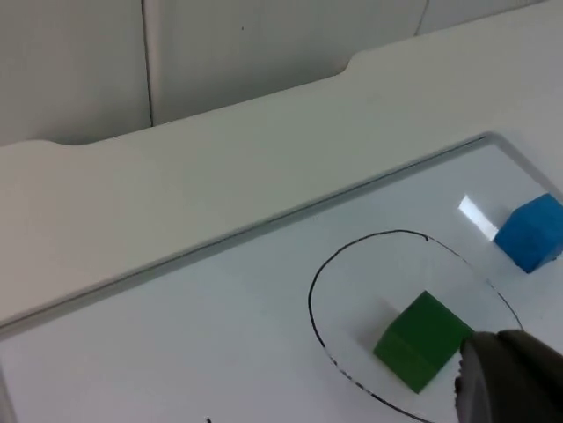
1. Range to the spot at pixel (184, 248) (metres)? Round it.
0.50 m
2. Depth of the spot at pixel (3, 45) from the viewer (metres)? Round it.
0.49 m
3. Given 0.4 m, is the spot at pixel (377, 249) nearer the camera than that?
No
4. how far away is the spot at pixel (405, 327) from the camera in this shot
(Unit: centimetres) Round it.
42 cm
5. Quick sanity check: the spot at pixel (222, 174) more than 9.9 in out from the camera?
Yes
